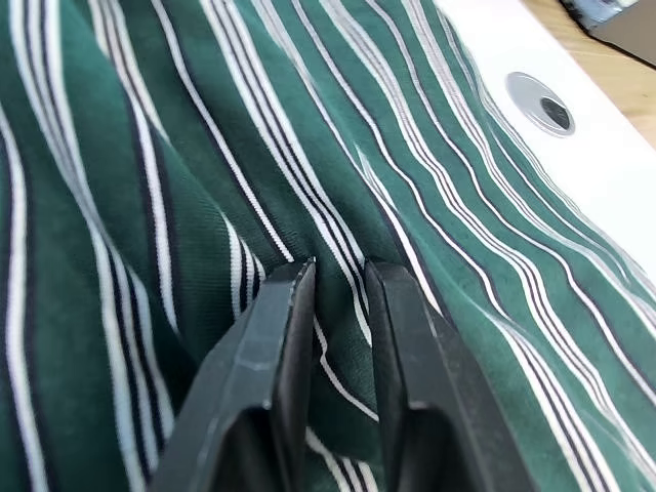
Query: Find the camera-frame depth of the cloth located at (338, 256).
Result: 0.104 m
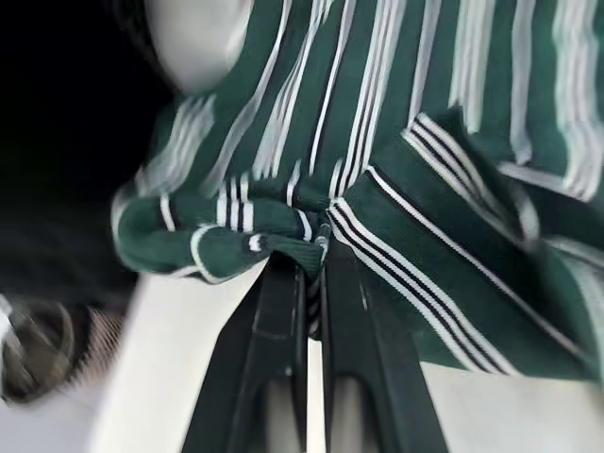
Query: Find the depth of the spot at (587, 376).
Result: 0.092 m
